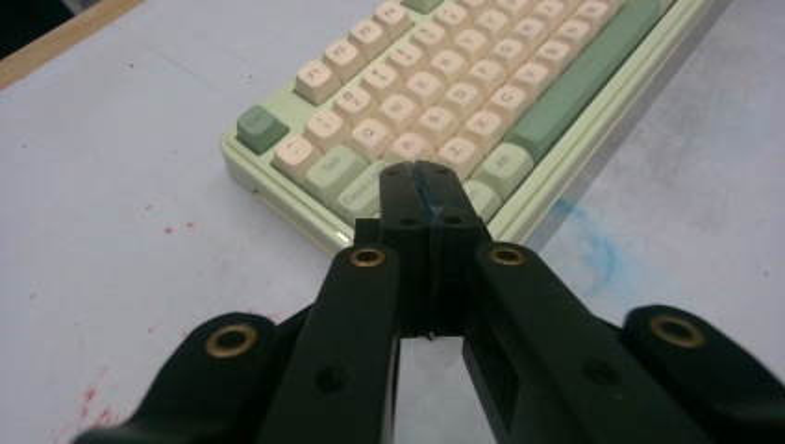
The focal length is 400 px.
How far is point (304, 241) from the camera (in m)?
0.193
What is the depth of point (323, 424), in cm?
4.6
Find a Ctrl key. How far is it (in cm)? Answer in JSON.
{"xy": [263, 130], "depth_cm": 18.4}
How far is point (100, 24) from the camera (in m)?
0.348
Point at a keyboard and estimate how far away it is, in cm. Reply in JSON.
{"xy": [485, 87], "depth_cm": 18.7}
